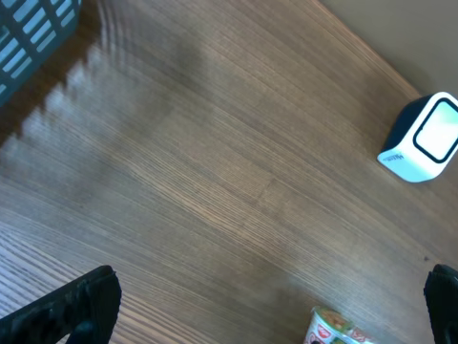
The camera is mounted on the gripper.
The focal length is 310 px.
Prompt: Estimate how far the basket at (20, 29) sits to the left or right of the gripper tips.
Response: My estimate is 8.7in to the left.

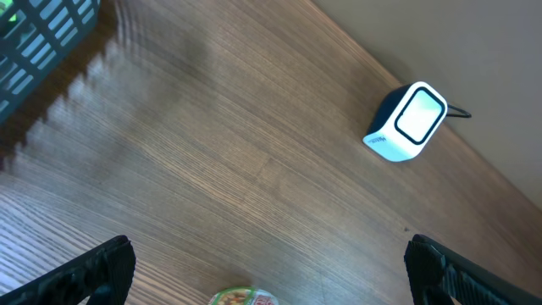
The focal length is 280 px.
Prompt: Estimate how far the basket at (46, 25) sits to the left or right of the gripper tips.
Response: My estimate is 8.7in to the left.

